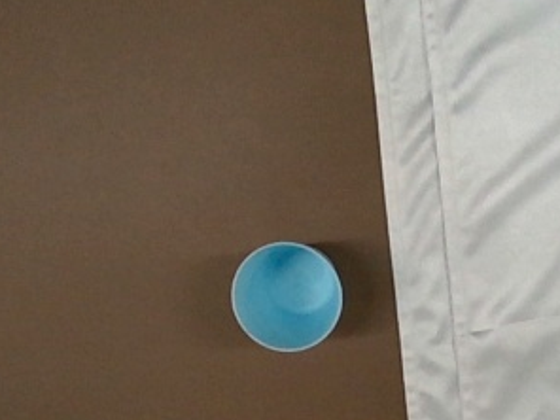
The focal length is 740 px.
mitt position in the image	Can't see any mitt
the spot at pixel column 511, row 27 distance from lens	550 millimetres
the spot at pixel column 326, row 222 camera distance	580 millimetres
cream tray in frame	N
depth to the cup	582 millimetres
